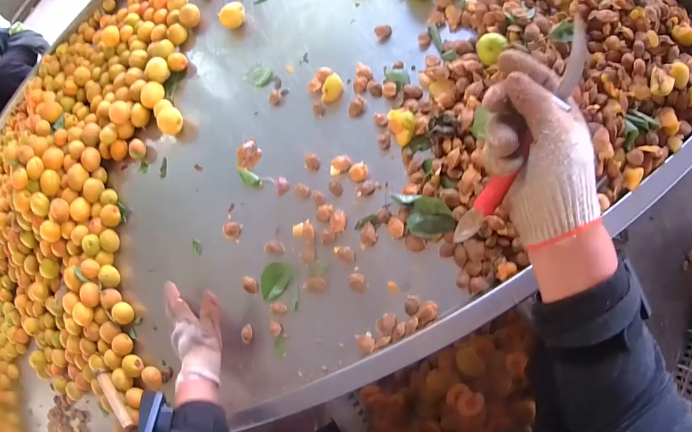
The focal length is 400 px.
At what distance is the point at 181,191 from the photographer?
59.8 cm

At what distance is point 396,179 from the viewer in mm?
489

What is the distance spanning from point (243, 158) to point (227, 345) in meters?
0.272

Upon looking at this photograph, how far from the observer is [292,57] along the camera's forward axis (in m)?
0.579

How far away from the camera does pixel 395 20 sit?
528mm

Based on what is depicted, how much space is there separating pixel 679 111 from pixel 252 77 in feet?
2.030

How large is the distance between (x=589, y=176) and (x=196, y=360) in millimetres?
461

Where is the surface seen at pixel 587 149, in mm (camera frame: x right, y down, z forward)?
(171, -42, 240)

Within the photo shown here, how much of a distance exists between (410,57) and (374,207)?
0.213m

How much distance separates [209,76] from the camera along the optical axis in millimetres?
636

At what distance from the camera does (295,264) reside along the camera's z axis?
0.506m

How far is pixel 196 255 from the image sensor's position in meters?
0.564

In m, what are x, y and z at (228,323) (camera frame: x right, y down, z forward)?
(-0.162, 0.153, 0.527)

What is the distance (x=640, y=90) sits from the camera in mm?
350

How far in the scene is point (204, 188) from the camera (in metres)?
0.582

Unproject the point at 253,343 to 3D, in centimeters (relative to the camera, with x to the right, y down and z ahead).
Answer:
(-12.4, 17.6, 51.1)

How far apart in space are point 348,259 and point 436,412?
0.326 m
